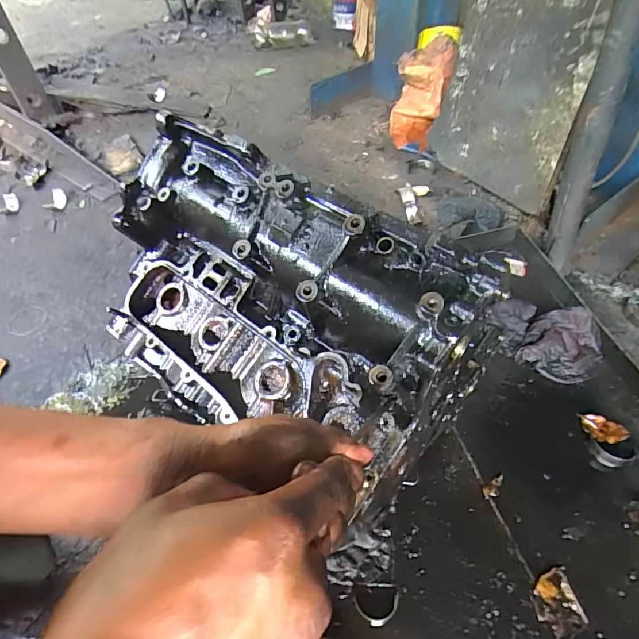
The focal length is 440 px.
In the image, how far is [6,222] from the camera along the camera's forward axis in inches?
47.75

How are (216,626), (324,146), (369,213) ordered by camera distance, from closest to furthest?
(216,626) → (369,213) → (324,146)

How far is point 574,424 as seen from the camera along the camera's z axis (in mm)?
719

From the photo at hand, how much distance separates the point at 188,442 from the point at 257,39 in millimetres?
2218

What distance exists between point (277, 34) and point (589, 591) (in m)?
2.127

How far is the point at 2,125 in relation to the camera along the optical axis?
160.9 centimetres

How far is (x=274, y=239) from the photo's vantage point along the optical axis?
19.16 inches

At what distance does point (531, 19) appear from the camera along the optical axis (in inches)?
34.15

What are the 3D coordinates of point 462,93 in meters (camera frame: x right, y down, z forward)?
(0.376, -0.594, 1.148)

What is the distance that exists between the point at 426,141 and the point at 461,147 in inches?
6.67

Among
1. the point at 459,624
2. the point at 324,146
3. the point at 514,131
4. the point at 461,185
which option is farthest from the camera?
the point at 324,146

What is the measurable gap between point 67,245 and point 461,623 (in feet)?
3.782

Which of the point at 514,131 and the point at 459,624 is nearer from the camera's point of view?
the point at 459,624

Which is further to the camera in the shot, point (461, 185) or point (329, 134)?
point (329, 134)

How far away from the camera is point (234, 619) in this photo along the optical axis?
0.131 meters

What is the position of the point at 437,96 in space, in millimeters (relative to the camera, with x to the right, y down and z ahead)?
(340, -646, 1262)

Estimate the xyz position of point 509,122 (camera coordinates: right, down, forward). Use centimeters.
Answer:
(43.2, -44.8, 99.2)

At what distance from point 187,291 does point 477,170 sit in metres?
0.841

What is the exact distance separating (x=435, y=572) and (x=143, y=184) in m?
0.660

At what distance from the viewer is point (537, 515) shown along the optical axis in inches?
24.88

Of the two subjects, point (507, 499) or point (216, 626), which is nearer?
point (216, 626)

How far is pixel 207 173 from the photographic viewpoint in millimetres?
597

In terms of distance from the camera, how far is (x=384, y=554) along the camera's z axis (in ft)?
1.986
